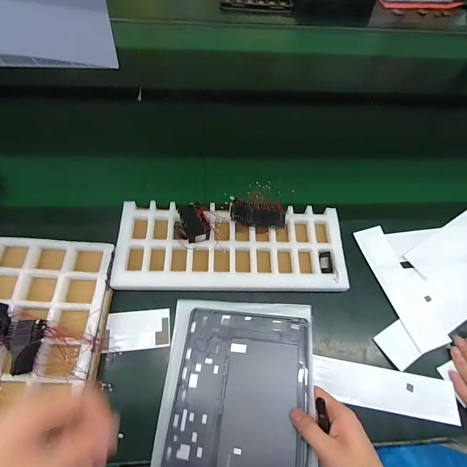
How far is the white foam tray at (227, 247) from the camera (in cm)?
48.5
